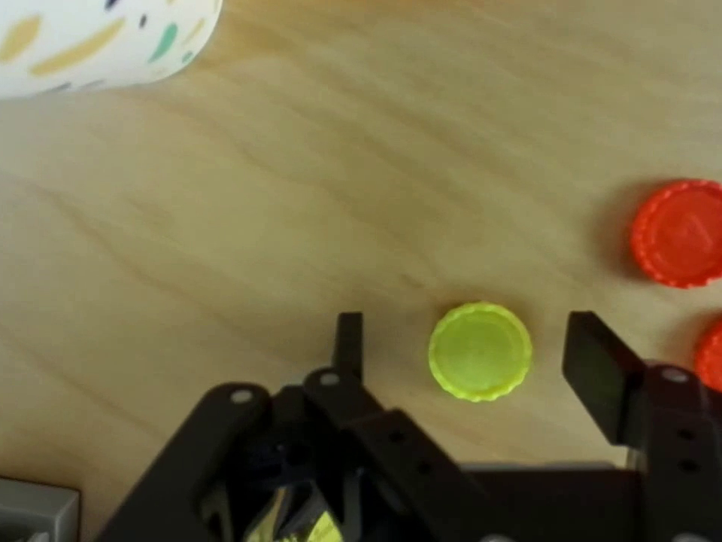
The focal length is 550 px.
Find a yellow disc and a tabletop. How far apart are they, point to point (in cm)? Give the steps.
Yellow disc: at (481, 352), depth: about 17.2 cm
Tabletop: at (221, 226), depth: about 16.9 cm
Gap in the image plane: about 8.9 cm
Depth gap = 17.2 - 16.9 = 0.3 cm
Distance = sqrt(gap in the image plane^2 + depth gap^2) = sqrt(8.9^2 + 0.3^2) = 8.9 cm
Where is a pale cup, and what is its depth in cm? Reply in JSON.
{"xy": [70, 46], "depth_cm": 8.6}
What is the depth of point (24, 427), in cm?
19.4
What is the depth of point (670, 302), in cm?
16.8
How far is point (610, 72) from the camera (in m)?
0.15
